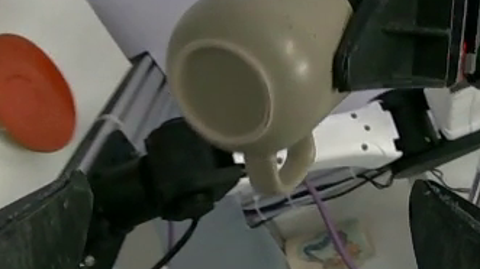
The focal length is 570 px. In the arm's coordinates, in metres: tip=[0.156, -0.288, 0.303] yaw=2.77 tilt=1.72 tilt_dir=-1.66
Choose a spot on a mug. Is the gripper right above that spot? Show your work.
Mug: pixel (251, 52)
Going straight down, the gripper lands: left of the image
Gap right in the image ≈ -0.016 m, ignoring height (the point only appears right of the landing spot because of the viewpoint)
Gap up in the image ≈ 0.045 m
Image right, in the arm's axes = (cos(yaw), sin(yaw)) = (cos(2.77), sin(2.77)) = (-0.932, 0.363)
Image up, in the arm's axes = (-sin(yaw), cos(yaw)) = (-0.363, -0.932)
Move = gap right · image right + gap up · image up = -0.016 · (-0.932, 0.363) + 0.045 · (-0.363, -0.932) = (-0.001, -0.048) m
Goal = tip + move = (0.156, -0.288) + (-0.001, -0.048) = (0.155, -0.336) m
Distance to move = √((-0.001)² + (-0.048)²) = 0.048 m
Lined up (within 0.02 m)? 0.048 ≥ 0.02, so no
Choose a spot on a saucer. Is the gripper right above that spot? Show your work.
Saucer: pixel (23, 90)
Going straight down, the gripper lands: left of the image
Gap right in the image ≈ 0.030 m
Gap up in the image ≈ 0.340 m
Image right, in the arm's axes = (cos(yaw), sin(yaw)) = (cos(2.77), sin(2.77)) = (-0.932, 0.363)
Image up, in the arm's axes = (-sin(yaw), cos(yaw)) = (-0.363, -0.932)
Move = gap right · image right + gap up · image up = 0.030 · (-0.932, 0.363) + 0.340 · (-0.363, -0.932) = (-0.151, -0.306) m
Goal = tip + move = (0.156, -0.288) + (-0.151, -0.306) = (0.005, -0.594) m
Distance to move = √((-0.151)² + (-0.306)²) = 0.341 m
Lined up (within 0.02 m)? 0.341 ≥ 0.02, so no
